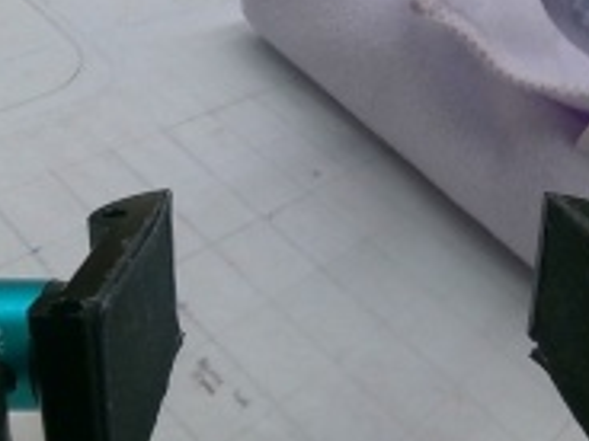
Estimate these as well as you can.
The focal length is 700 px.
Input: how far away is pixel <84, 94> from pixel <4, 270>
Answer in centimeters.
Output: approx 7.8 cm
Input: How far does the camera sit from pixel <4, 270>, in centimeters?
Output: About 17.1 cm.
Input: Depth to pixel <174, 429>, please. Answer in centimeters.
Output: Roughly 15.0 cm from the viewpoint.
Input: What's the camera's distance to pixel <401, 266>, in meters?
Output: It's roughly 0.200 m from the lens.
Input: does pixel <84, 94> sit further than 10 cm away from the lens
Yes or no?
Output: Yes
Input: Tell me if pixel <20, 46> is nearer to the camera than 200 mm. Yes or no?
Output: No
